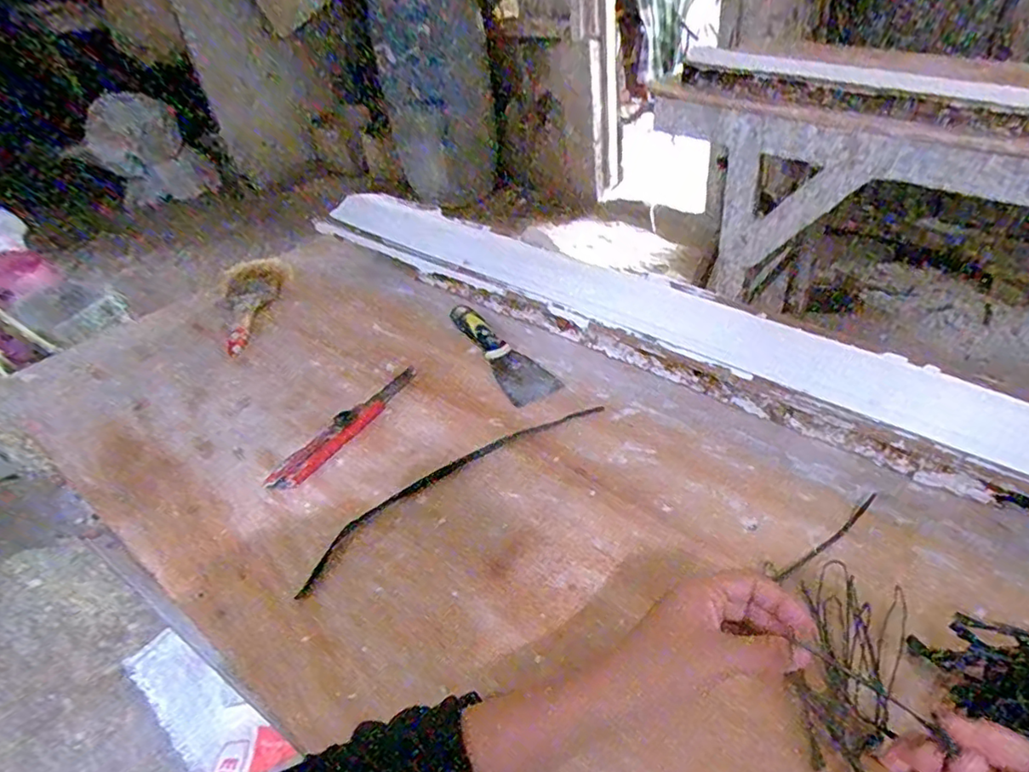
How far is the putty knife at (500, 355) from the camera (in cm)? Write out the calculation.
Edge pixels: (451, 309), (553, 393)
Real size across the view: about 14.9 cm
Size in pixels = sqrt((553 - 451)^2 + (393 - 309)^2) = 132 px
Focal length: about 600 px
Distance from the camera = focal length * real size / size in pixels = 600 * 14.9 / 132 = 67.7 cm
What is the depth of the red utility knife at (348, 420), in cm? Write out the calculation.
Edge pixels: (272, 489), (412, 368)
Real size across the view: about 18.8 cm
Size in pixels = sqrt((412 - 272)^2 + (489 - 368)^2) = 185 px
Distance from the camera = focal length * real size / size in pixels = 600 * 18.8 / 185 = 61.0 cm
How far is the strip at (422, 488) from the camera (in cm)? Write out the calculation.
Edge pixels: (294, 600), (603, 405)
Real size across the view: about 33.6 cm
Size in pixels = sqrt((603 - 294)^2 + (600 - 405)^2) = 365 px
Distance from the camera = focal length * real size / size in pixels = 600 * 33.6 / 365 = 55.2 cm
